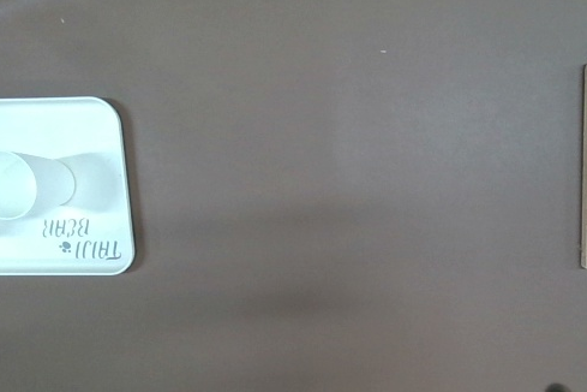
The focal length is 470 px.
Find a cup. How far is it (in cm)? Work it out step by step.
Location: (15, 184)
Endpoints: (26, 154), (26, 215)
Size in pixels = 215 - 154 = 61 px
Physical size ≈ 7.0 cm
Distance = focal length × physical size / size in pixels = 470 × 7.0 / 61 = 53.9 cm
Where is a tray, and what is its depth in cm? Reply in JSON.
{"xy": [97, 136], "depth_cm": 57.0}
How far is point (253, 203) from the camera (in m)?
0.579
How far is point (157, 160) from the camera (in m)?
0.575
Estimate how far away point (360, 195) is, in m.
0.569
